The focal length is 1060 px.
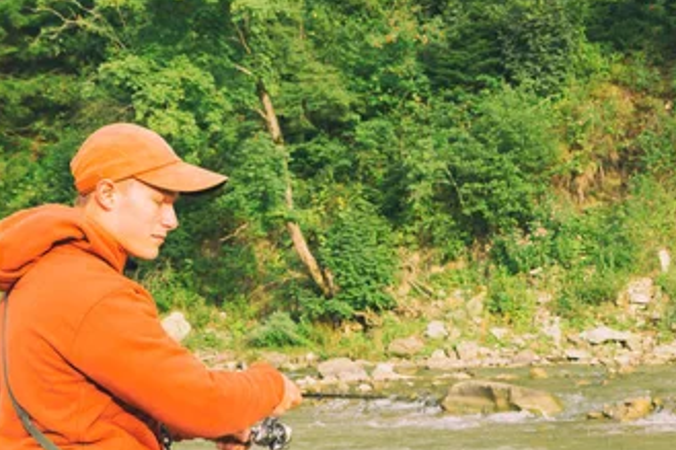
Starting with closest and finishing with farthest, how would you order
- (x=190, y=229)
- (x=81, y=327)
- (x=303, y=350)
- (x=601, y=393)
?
(x=81, y=327), (x=601, y=393), (x=303, y=350), (x=190, y=229)

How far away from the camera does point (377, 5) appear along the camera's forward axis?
23077mm

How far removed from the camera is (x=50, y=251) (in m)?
2.62

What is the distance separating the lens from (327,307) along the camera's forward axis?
18649 millimetres

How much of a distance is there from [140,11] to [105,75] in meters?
1.27

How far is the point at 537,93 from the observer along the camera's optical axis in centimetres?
2099

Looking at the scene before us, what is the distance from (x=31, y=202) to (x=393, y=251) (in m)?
8.36

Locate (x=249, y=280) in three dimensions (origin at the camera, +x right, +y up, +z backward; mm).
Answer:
(-1748, -1099, -21037)

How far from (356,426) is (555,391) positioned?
9.73 feet

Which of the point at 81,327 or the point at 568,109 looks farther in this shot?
the point at 568,109

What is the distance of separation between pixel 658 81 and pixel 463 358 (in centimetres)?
778

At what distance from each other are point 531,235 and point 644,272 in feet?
7.19

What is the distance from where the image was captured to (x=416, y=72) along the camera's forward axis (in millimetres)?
21580

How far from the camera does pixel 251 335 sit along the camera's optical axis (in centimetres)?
1888

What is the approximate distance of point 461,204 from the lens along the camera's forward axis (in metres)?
19.8

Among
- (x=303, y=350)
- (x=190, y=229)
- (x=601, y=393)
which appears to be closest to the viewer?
(x=601, y=393)

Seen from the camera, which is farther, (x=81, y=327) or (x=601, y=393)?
(x=601, y=393)

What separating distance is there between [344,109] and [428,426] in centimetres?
1047

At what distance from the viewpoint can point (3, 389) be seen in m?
2.69

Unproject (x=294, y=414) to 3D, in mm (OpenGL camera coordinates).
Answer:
(-542, -2382, -13366)

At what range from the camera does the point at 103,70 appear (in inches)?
732

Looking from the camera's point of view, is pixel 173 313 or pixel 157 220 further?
pixel 173 313

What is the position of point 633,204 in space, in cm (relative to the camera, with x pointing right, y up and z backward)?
(537, 37, -1912)
